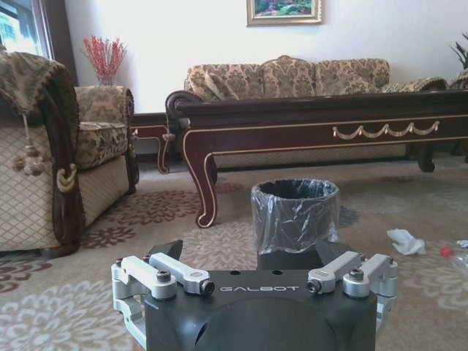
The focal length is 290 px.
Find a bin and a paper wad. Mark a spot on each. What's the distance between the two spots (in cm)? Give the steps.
Bin: pixel (295, 216), depth ≈ 67.0 cm
Paper wad: pixel (406, 241), depth ≈ 90.9 cm
Offset in the image plane ≈ 42.0 cm
Depth offset = 90.9 - 67.0 = 23.9 cm
Straight-line distance = √(offset in the image plane² + depth offset²) = √(42.0² + 23.9²) = 48.3 cm
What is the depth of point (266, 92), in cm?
282.7
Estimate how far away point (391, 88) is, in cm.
256.3
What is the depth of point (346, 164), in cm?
244.9
